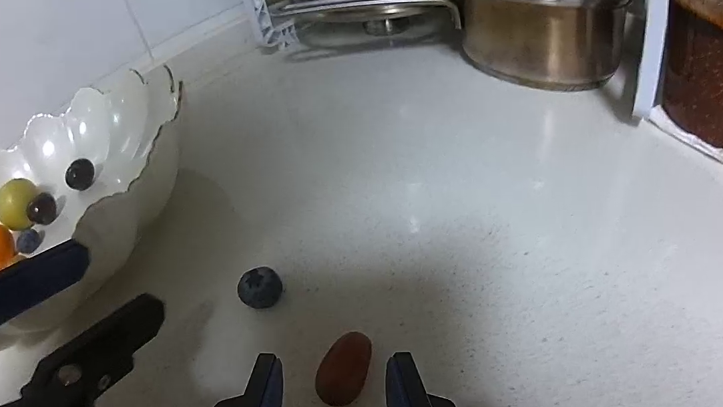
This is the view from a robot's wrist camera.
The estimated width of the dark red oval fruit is 20 mm.
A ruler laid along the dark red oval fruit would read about 32 mm.
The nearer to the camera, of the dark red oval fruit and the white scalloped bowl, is the dark red oval fruit.
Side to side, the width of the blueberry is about 22 mm.
